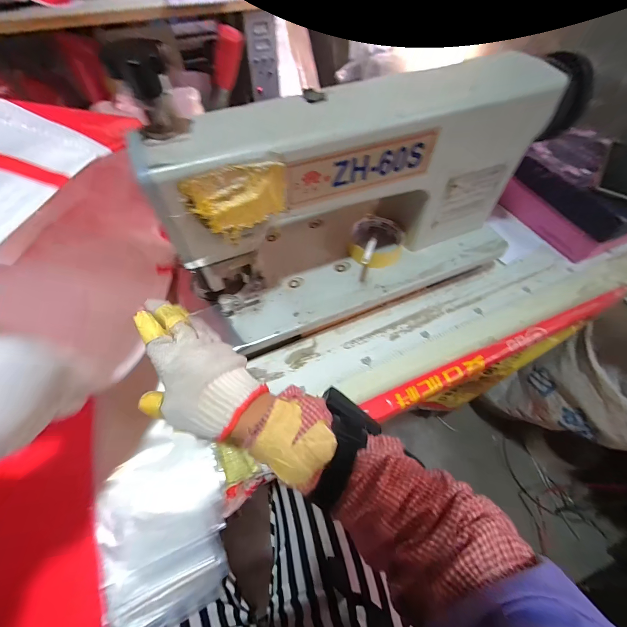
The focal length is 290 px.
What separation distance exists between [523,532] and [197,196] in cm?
137.5

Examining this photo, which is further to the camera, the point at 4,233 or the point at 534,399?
the point at 534,399

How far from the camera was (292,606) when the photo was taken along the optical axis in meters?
0.374

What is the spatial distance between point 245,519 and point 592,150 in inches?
47.28

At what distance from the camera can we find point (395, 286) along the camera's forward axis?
42.0 centimetres

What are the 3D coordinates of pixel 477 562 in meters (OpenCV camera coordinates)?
(0.109, 0.165, 0.195)

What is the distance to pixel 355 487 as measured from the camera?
23.4 centimetres

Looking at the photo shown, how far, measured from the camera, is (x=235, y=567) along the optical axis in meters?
0.826

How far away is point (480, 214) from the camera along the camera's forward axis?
456 millimetres

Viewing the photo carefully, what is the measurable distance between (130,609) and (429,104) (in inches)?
21.65

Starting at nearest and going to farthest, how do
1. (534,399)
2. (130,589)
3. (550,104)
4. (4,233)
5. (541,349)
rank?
1. (4,233)
2. (130,589)
3. (550,104)
4. (541,349)
5. (534,399)

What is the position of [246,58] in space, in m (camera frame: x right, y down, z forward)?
(-0.367, -1.388, 1.599)

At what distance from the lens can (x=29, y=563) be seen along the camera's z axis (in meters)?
0.265

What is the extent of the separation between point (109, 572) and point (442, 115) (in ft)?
1.751

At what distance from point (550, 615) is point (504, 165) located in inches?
17.22

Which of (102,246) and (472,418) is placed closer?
(102,246)

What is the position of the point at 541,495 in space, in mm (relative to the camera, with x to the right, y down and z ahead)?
(779, 622, 1003)

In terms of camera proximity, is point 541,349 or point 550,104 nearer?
point 550,104

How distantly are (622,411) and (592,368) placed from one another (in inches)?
3.75

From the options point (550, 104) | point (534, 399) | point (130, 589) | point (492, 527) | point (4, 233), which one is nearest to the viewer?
point (4, 233)

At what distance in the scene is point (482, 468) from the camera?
1.046 metres

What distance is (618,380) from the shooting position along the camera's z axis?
71.3 cm

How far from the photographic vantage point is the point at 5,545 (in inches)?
10.42
